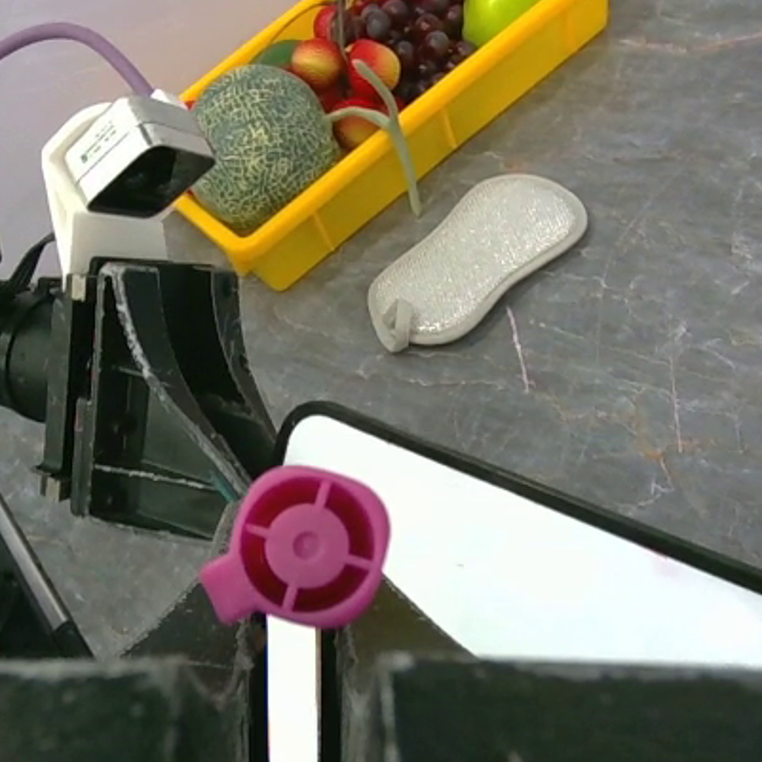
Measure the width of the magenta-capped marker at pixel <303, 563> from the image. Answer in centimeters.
Just about 1.7 centimeters.

